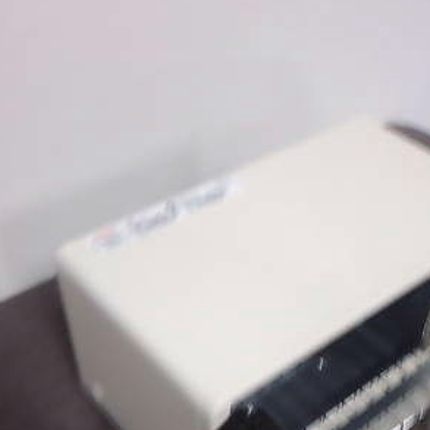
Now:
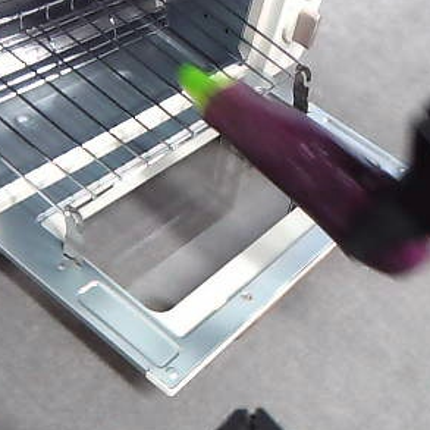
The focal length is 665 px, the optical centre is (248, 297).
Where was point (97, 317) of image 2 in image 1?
out of view
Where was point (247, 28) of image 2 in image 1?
[426, 329]
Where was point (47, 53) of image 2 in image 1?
hidden
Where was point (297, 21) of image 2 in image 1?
out of view
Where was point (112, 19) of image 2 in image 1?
hidden
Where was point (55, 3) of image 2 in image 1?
hidden
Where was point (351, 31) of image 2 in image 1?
out of view
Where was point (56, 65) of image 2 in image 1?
hidden
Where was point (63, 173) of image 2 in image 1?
out of view
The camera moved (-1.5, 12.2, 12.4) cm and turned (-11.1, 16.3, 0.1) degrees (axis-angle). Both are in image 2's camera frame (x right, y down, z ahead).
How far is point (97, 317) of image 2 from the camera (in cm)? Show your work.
In image 1: out of view, so can't triangulate
Estimated depth ≈ 38.7 cm
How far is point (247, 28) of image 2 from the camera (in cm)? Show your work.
In image 1: (426, 329)
Lens distortion: small
Without the rotation = (426, 329) rotated by (11.1, -16.3, -0.1) degrees = (233, 200)
Disparity in y = 200 - 28 = 172 px
Pixels from centre = 200 - 297 = -97 px
Depth = (focal length × move down - pixels from centre × move ahead) / disparity = (665 × 12.2 - (-97) × 12.4) / 172 = (8113 - (-1202.8)) / 172 = 9315.8 / 172 = 54.2 cm
